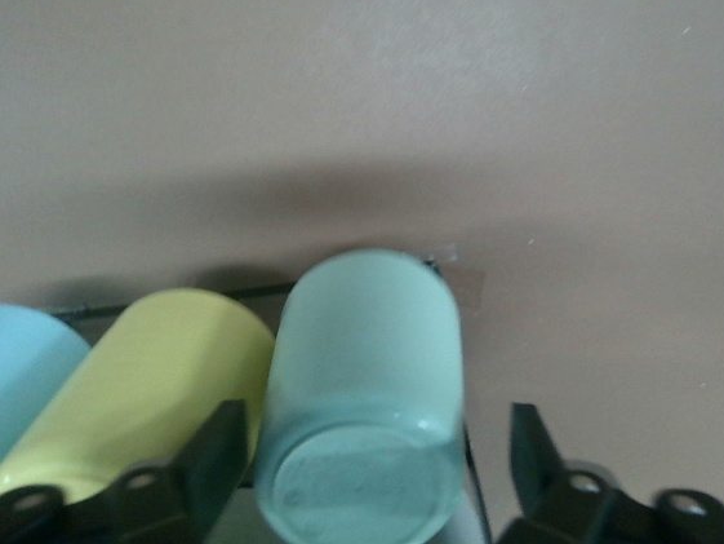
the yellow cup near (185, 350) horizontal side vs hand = left
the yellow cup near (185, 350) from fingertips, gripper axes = left: 67 mm, then up: 21 mm, then forward: 6 mm
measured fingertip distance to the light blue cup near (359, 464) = 27 mm
